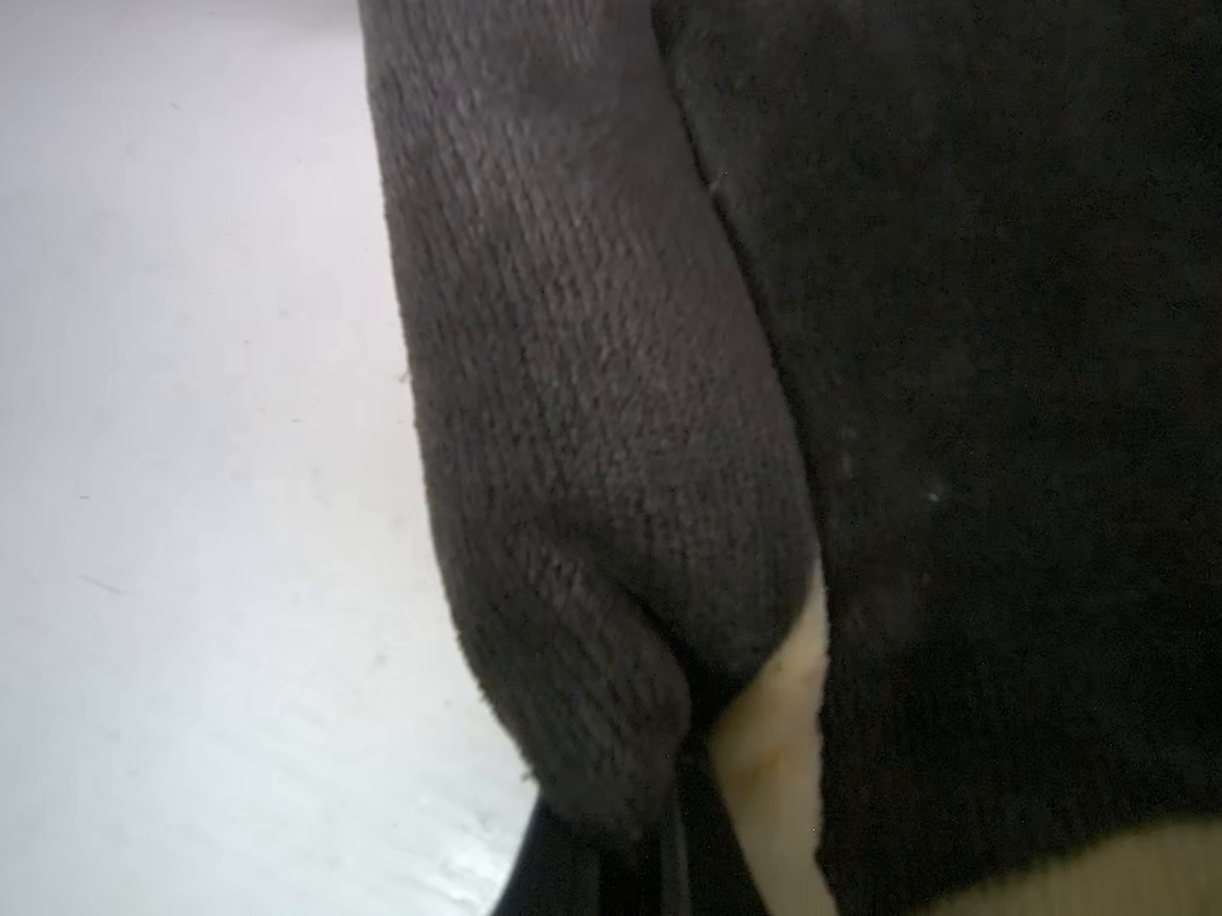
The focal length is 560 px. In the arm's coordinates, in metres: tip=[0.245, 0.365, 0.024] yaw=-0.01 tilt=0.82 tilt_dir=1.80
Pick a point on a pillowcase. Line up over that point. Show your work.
Pillowcase: pixel (586, 441)
Where the gripper would land: (645, 717)
Offset right in the image ≈ 0.003 m
Offset up in the image ≈ 0.039 m
Image right, in the arm's axes = (cos(yaw), sin(yaw)) = (cos(-0.01), sin(-0.01)) = (1.000, -0.010)
Image up, in the arm's axes = (-sin(yaw), cos(yaw)) = (0.010, 1.000)
Move = offset right × image right + offset up × image up = 0.003 × (1.000, -0.010) + 0.039 × (0.010, 1.000) = (0.003, 0.039) m
Goal = tip + move = (0.245, 0.365) + (0.003, 0.039) = (0.248, 0.404) m
Distance to move = √(0.003² + 0.039²) = 0.039 m
Lined up already (within 0.02 m)? 0.039 ≥ 0.02, so no
